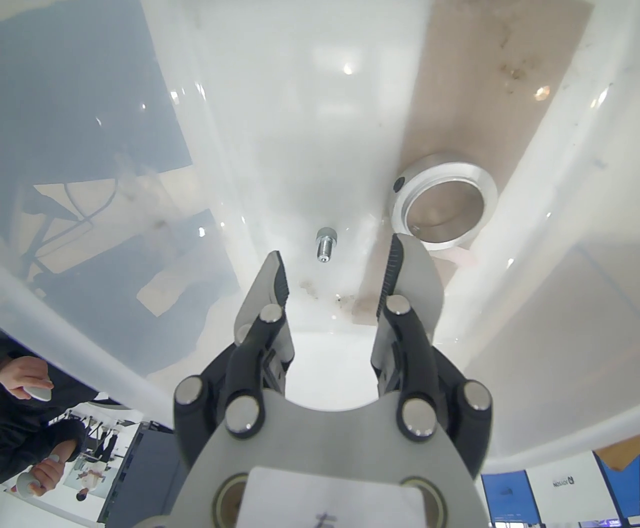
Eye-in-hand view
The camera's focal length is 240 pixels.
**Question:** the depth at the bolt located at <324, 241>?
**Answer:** Approximately 139 mm

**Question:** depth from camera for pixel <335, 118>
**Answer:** Approximately 102 mm

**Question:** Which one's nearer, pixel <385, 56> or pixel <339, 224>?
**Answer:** Pixel <385, 56>

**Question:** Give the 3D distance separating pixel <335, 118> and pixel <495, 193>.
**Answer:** Approximately 81 mm

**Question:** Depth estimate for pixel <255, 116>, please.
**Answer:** Approximately 102 mm

